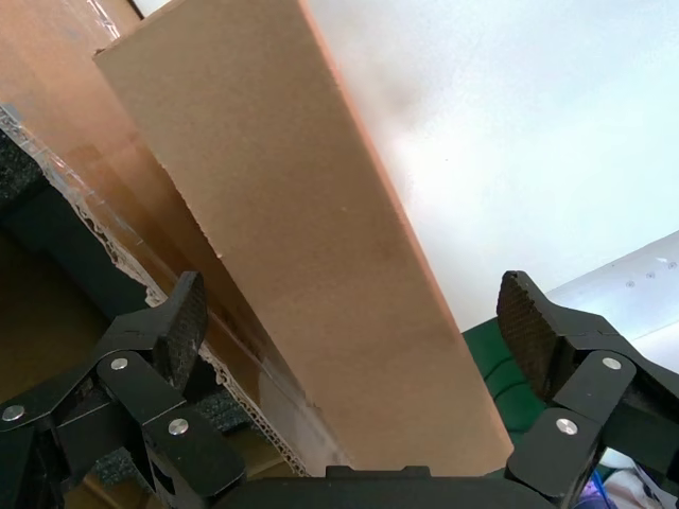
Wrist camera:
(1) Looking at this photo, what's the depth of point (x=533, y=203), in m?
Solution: 0.293 m.
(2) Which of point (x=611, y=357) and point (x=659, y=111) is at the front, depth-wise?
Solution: Point (x=611, y=357).
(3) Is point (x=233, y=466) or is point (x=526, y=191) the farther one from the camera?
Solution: Point (x=526, y=191).
